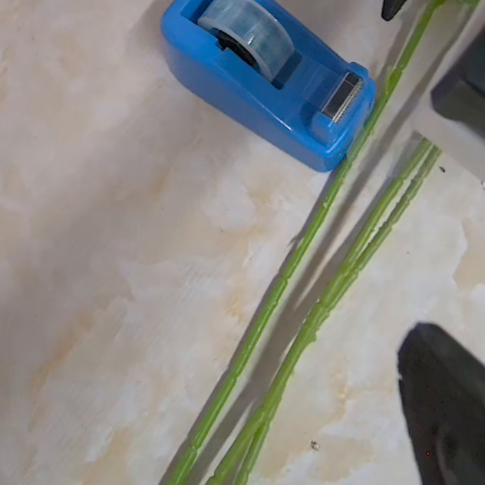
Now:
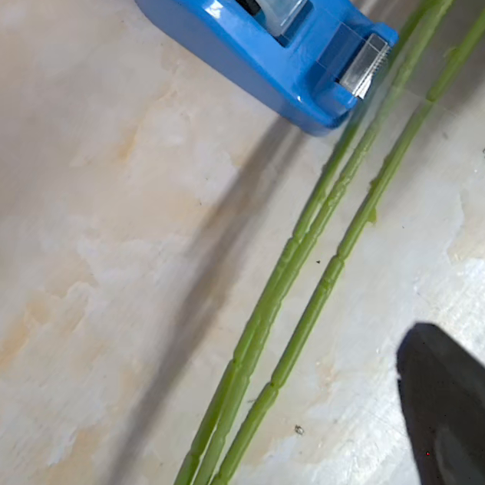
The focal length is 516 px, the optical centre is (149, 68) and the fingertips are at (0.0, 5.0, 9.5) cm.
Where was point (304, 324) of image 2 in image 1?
[306, 326]
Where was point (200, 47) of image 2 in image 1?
[215, 97]
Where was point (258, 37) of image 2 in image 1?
[257, 83]
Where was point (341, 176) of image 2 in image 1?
[344, 205]
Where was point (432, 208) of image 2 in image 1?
[435, 235]
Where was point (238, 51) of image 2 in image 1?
[243, 96]
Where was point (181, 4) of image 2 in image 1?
[198, 63]
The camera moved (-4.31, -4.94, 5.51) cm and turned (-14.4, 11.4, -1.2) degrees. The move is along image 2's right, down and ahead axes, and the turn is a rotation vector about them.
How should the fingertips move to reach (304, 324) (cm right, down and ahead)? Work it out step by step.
Same point in image 1: (306, 326)
Lens distortion: small
Without the rotation = (306, 326) rotated by (14.4, -11.4, 1.2) degrees = (187, 175)
Parallax in y = 175 - 324 = -149 px
Pixels from centre = 175 - 68 = 107 px
Depth = (focal length * move down - pixels from centre * move ahead) / parallax = (516 * (-4.94) - 107 * 5.51) / (-149) = (-2549.04 - 589.57) / (-149) = -3138.61 / (-149) = 21.1 cm
Right of the camera ≈ 6.3 cm
Down from the camera ≈ 9.8 cm
From the fingertips = (right, down, depth) - fingertips = (6.3, 9.8, 21.1) - (0.0, 5.0, 9.5) = (6.3, 4.8, 11.6) cm
Between the fingers? no
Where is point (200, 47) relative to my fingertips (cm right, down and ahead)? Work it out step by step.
Same point in image 1: (215, 97)
Lens distortion: small
Without the rotation = (215, 97) rotated by (14.4, -11.4, 1.2) degrees = (112, -34)
Parallax in x = 112 - 200 = -88 px
Pixels from centre = 112 - 149 = -37 px
Depth = (focal length * move right - pixels from centre * move ahead) / parallax = (516 * (-4.31) - (-37) * 5.51) / (-88) = (-2223.96 - (-203.87)) / (-88) = -2020.09 / (-88) = 23.0 cm
Right of the camera = (x - centre x) * depth / focal length = (200 - 149) * 23.0 / 516 = 2.3 cm
Down from the camera = (y - centre y) * depth / focal length = (47 - 68) * 23.0 / 516 = -0.9 cm
From the fingertips = (right, down, depth) - fingertips = (2.3, -0.9, 23.0) - (0.0, 5.0, 9.5) = (2.3, -5.9, 13.5) cm
Between the fingers? no
